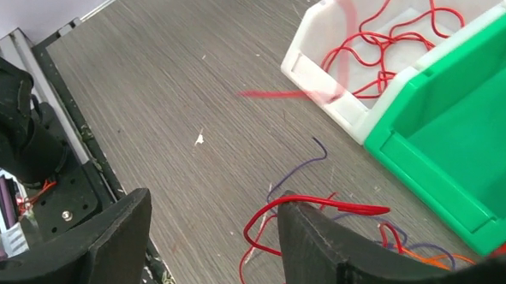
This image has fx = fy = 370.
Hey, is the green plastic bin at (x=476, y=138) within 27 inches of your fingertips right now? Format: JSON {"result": true}
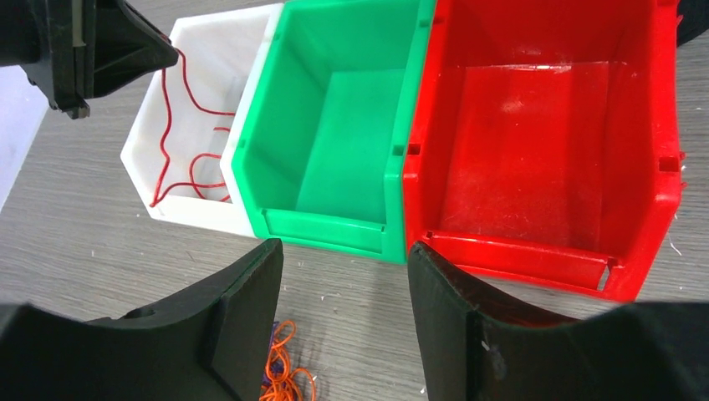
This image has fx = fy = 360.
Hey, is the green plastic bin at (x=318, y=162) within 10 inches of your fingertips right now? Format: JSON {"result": true}
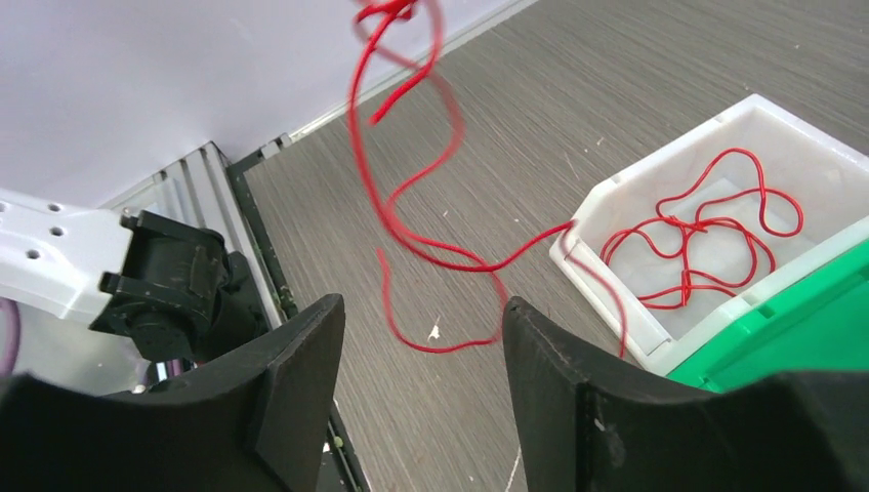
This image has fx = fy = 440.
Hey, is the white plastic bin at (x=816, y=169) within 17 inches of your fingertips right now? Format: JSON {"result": true}
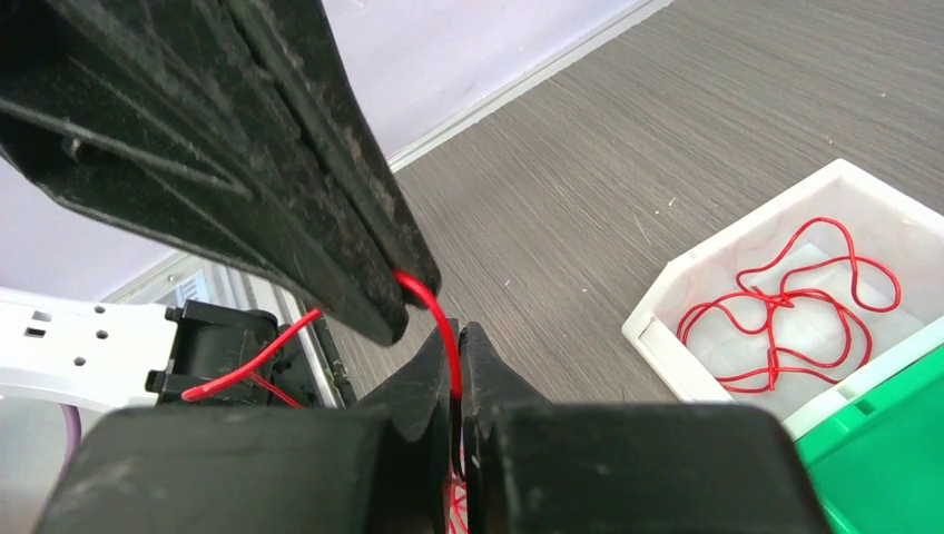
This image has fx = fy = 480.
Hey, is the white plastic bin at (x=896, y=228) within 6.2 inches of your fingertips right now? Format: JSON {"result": false}
